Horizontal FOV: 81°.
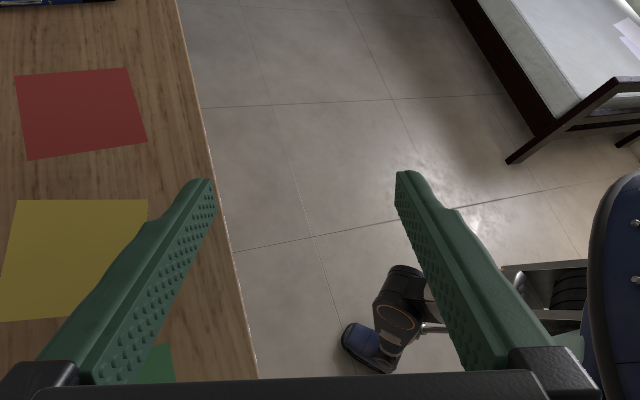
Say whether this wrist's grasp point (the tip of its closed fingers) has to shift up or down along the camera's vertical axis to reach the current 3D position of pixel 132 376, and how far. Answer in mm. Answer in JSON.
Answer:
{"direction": "down", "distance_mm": 47}

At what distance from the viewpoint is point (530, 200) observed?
5.740 ft

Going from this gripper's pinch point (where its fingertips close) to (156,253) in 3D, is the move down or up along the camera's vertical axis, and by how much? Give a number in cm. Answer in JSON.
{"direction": "down", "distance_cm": 2.0}

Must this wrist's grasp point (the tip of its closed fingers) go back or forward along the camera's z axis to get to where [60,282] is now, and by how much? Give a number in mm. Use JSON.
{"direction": "forward", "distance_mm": 126}

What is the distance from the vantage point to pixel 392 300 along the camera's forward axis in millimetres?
783

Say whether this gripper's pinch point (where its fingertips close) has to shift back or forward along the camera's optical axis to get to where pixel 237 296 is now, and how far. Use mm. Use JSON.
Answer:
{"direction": "forward", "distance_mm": 161}

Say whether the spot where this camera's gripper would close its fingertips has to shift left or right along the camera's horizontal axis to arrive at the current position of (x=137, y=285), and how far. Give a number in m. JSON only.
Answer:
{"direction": "left", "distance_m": 0.042}

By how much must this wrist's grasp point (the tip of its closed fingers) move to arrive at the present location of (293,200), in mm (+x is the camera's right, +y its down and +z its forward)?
(-92, 6, 1213)

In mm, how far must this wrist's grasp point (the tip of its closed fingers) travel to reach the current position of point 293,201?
1214

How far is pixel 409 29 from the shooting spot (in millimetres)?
2096

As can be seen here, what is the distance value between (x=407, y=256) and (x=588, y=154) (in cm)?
139.1

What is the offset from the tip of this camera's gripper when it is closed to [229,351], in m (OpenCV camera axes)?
(-0.068, 0.129, 0.139)

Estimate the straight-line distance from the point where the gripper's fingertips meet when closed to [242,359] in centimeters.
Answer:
20.3

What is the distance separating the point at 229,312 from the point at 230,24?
5.517 feet

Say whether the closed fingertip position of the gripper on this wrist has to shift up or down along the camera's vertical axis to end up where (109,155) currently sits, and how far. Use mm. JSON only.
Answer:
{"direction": "up", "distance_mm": 38}

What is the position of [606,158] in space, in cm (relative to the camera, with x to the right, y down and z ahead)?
(160.3, -23.2, 208.2)

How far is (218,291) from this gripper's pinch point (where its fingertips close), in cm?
19.7

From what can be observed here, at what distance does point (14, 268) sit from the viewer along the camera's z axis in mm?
290

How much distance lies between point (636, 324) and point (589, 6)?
2264mm

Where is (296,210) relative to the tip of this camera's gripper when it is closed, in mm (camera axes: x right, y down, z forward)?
(-79, 42, 1198)
